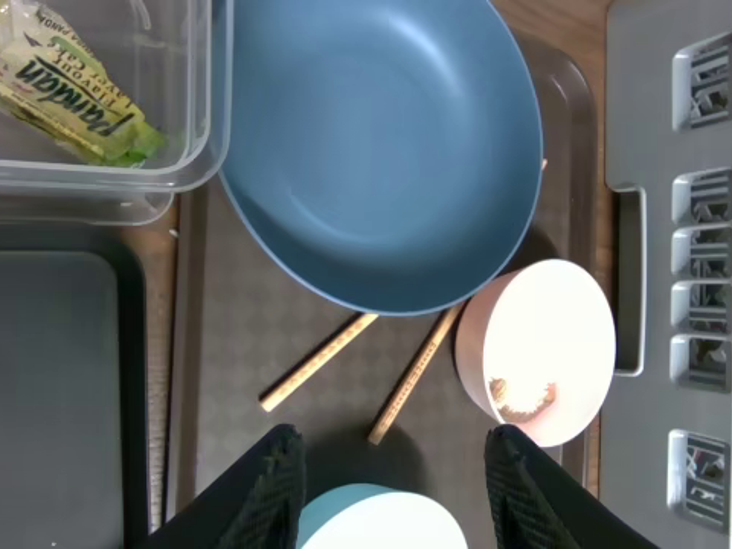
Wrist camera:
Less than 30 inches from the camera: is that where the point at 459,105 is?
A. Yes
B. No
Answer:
A
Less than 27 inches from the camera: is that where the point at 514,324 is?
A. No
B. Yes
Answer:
B
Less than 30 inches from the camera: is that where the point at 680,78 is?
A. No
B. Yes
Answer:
B
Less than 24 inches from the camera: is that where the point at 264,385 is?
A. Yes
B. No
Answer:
A
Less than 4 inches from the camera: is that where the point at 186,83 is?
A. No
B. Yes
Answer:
A
